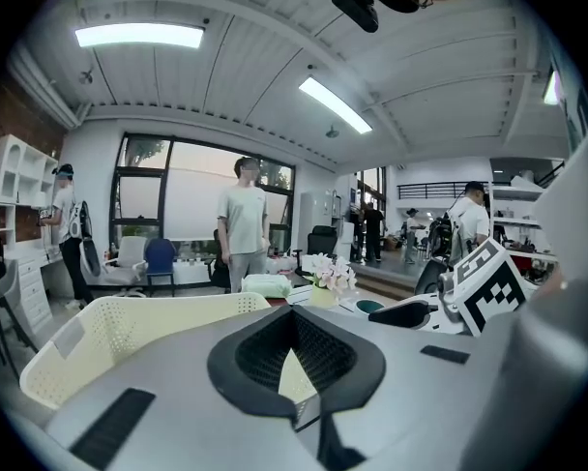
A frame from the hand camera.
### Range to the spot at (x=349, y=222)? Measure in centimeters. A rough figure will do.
328 cm.

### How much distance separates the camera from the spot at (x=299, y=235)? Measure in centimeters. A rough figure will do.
313 cm.

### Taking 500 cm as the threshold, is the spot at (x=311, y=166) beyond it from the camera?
Nope.

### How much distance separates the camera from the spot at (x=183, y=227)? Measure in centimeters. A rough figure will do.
212 cm.

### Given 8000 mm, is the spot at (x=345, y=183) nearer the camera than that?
Yep.

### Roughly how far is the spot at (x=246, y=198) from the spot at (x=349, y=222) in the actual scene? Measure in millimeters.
2685 mm.

